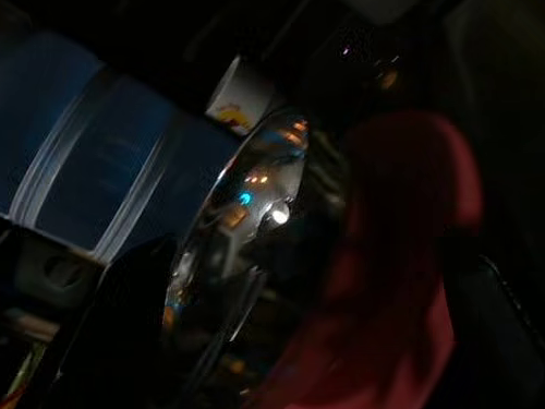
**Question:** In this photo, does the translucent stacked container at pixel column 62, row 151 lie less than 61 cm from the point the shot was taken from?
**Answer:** Yes.

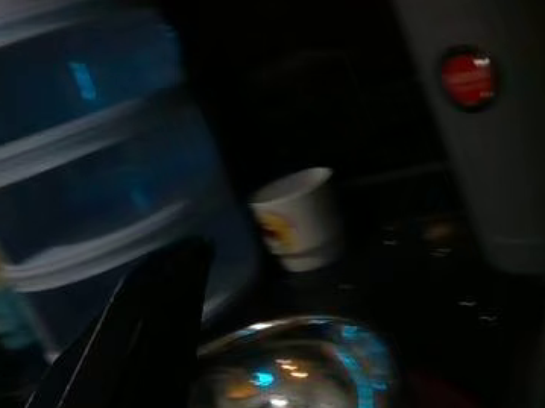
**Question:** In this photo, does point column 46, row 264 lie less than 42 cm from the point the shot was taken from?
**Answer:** No.

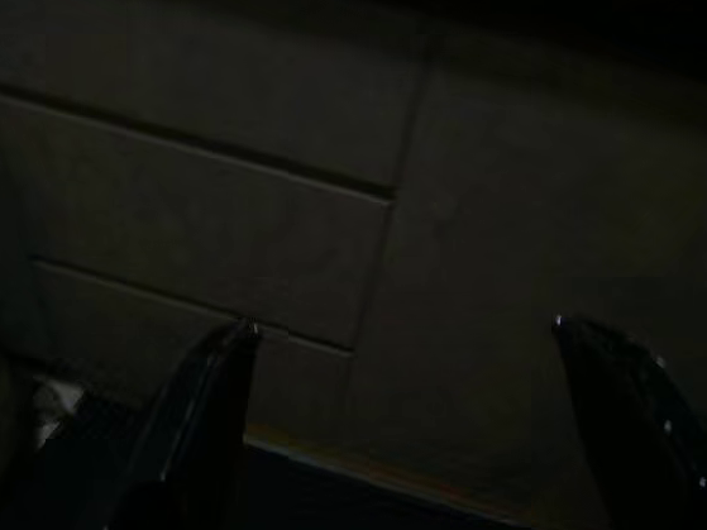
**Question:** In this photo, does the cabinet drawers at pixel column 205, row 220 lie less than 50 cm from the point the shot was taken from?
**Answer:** No.

